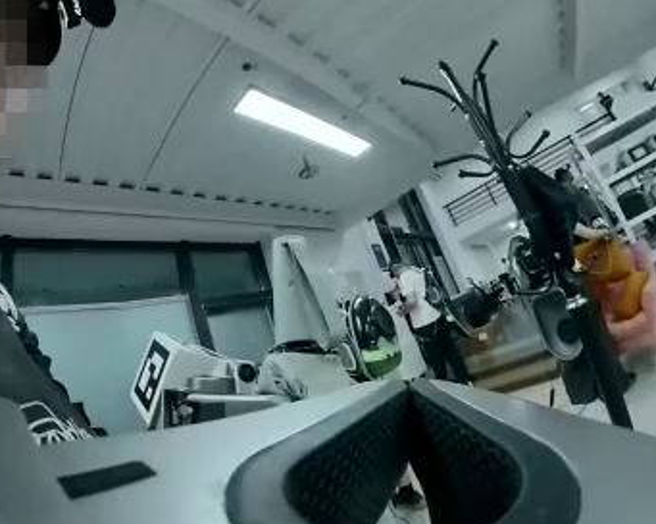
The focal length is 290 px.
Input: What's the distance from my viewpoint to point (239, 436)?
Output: I'd estimate 0.08 m.
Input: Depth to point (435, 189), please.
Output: That's 6.00 m.
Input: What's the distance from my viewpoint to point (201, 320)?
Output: That's 2.95 m.
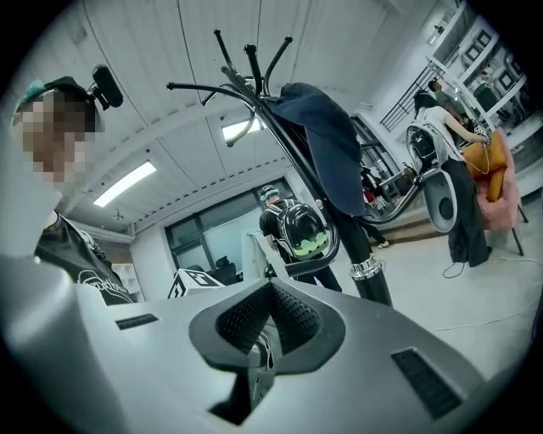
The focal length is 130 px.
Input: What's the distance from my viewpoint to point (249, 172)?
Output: I'd estimate 3.08 m.
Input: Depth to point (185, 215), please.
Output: That's 2.99 m.
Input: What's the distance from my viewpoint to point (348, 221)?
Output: That's 0.16 m.
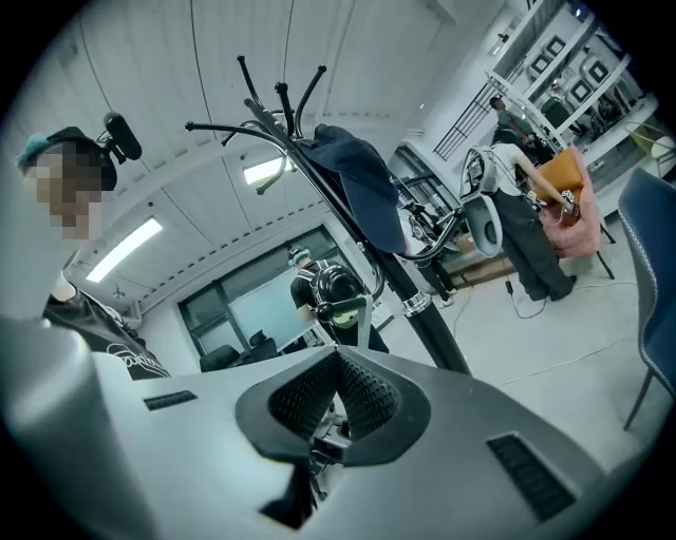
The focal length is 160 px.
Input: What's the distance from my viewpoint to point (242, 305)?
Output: I'd estimate 2.79 m.
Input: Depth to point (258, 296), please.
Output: That's 2.93 m.
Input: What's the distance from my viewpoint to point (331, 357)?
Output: That's 0.09 m.
